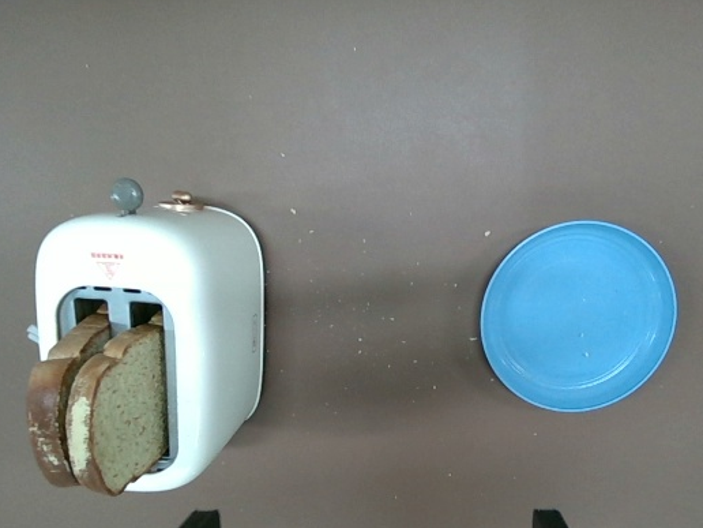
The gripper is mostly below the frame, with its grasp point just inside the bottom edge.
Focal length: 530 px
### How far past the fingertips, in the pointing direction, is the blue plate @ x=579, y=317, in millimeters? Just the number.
389

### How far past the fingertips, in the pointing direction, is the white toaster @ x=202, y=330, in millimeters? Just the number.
243

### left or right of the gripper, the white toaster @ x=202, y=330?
left

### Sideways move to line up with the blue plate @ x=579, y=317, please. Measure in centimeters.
18.4 right

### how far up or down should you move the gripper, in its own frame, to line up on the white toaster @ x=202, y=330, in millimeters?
34 up

